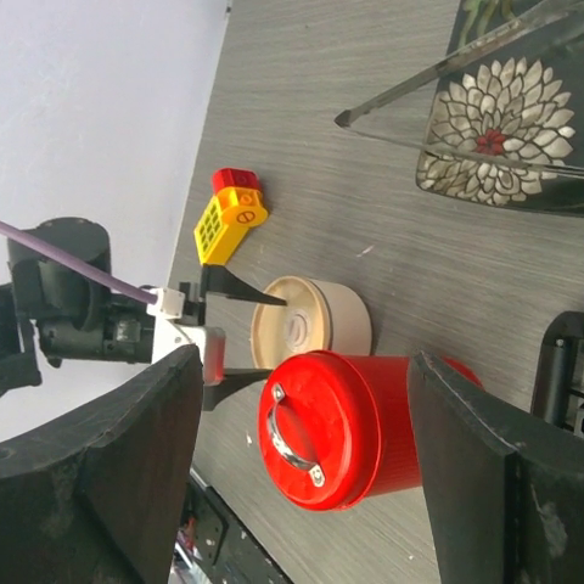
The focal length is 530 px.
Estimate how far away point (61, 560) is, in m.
0.067
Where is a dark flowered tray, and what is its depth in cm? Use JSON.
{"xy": [568, 104], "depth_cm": 39.2}
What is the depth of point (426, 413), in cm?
12.4
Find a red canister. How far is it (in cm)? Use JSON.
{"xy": [336, 428], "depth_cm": 33.2}
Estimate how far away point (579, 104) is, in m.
0.386
